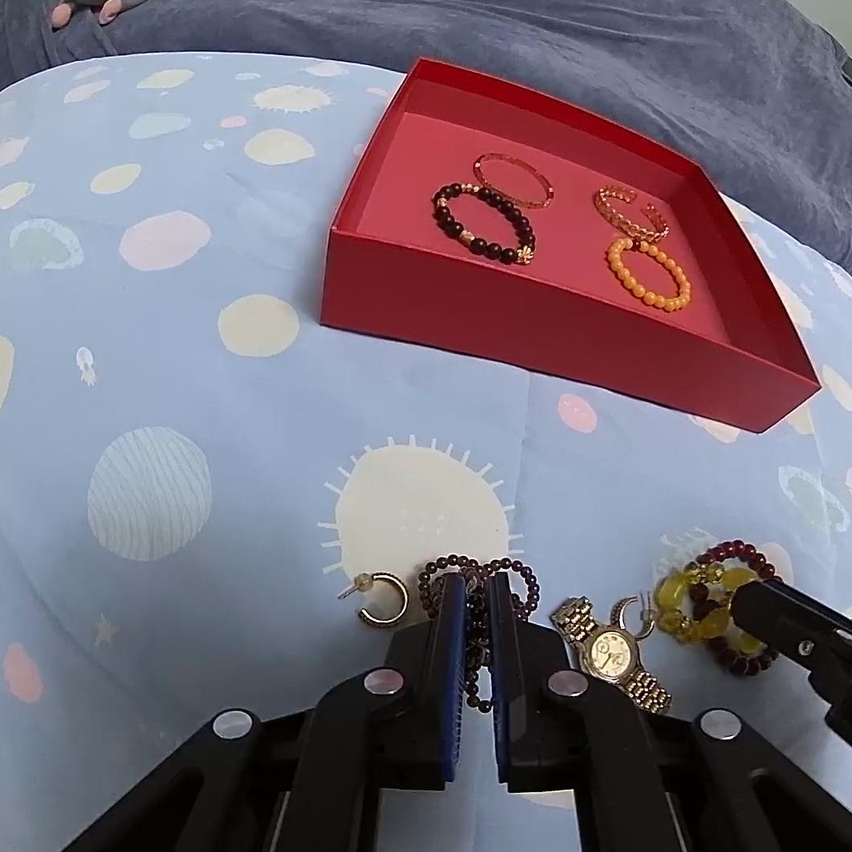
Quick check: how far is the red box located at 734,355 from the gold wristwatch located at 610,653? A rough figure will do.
Approx. 134 mm
